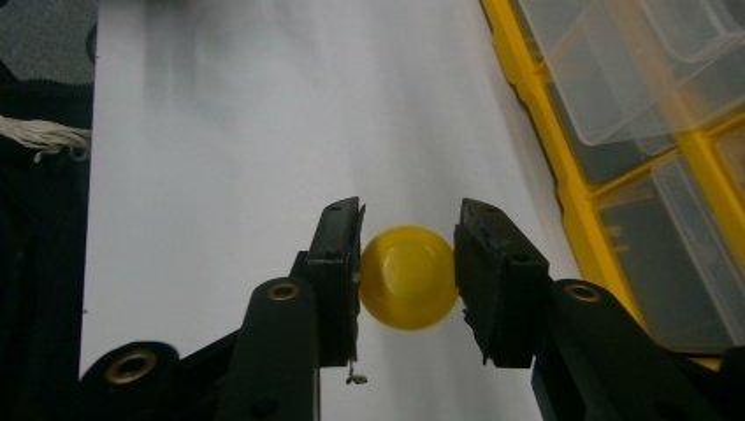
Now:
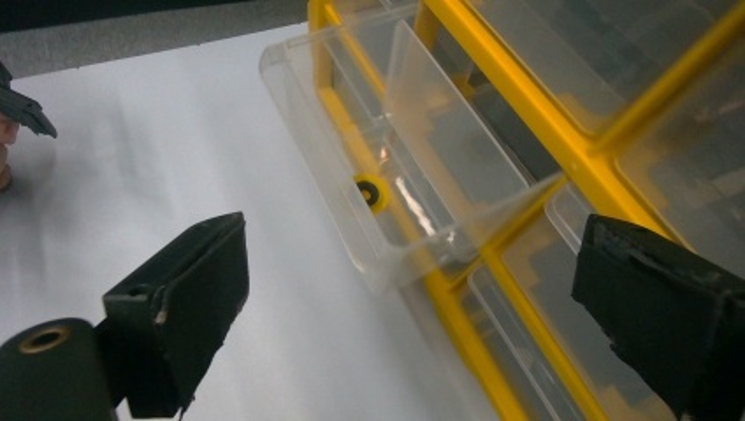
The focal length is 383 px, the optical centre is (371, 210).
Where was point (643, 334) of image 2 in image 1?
on the gripper
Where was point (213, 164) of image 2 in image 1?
[364, 24]
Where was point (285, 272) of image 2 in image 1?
[423, 145]
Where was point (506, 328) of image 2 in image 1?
[693, 227]
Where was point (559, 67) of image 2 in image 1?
out of view
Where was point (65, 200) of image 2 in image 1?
[220, 19]
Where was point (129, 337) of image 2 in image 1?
on the gripper
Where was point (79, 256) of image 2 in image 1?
[229, 74]
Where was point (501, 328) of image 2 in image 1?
[685, 227]
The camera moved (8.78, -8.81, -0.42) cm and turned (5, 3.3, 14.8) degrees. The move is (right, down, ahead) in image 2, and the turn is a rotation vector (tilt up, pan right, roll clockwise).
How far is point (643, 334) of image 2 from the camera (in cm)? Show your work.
Same point in image 1: it moves with the camera, so can't triangulate
Depth by eye ~ 7.0 cm
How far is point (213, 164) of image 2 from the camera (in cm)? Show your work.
Same point in image 1: (364, 24)
Lens distortion: small
With the camera's turn undone = (364, 24) rotated by (-5, -3.3, -14.8) degrees = (301, 73)
Parallax in y = 73 - 164 = -91 px
Pixels from centre = 73 - 210 = -137 px
Depth = (focal length * move down - pixels from centre * move ahead) / parallax = (383 * (-8.81) - (-137) * (-0.42)) / (-91) = (-3374.23 - 57.54) / (-91) = -3431.77 / (-91) = 37.7 cm
